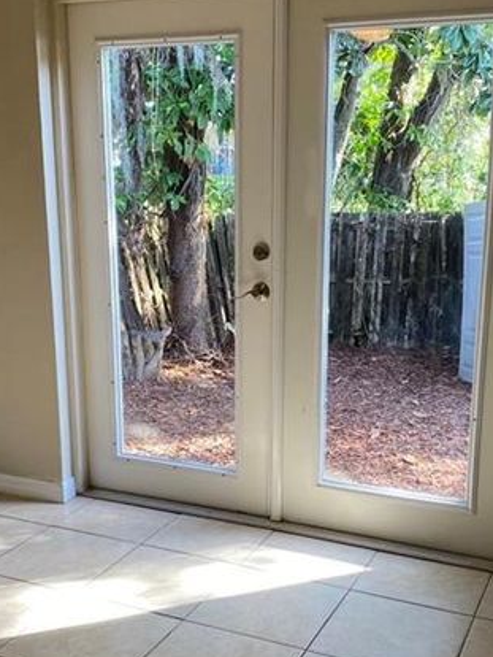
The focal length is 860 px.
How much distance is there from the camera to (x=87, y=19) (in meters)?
3.12

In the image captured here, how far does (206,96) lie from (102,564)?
1.63 meters

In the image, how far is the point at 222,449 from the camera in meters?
3.26

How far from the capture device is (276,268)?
300 centimetres

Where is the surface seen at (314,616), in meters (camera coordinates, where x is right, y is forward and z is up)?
(0.20, 2.53, -0.86)

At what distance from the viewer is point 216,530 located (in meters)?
3.11

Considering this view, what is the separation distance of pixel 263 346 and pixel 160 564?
838 millimetres

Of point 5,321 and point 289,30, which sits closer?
point 289,30

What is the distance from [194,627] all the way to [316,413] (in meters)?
0.91

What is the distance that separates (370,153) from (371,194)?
0.43 feet

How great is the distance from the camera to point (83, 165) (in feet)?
10.6

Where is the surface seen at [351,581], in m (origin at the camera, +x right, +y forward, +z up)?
(0.34, 2.73, -0.82)

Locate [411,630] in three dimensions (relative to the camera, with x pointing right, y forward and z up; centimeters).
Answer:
(48, 245, -88)

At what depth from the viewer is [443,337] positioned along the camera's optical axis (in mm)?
2858

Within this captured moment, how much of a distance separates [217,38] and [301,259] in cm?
78

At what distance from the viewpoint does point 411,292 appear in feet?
9.42

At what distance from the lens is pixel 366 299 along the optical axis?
2920mm

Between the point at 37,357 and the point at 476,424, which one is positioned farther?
the point at 37,357

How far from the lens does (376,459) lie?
3.03 metres

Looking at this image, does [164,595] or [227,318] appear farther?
[227,318]

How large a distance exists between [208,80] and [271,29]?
0.28m
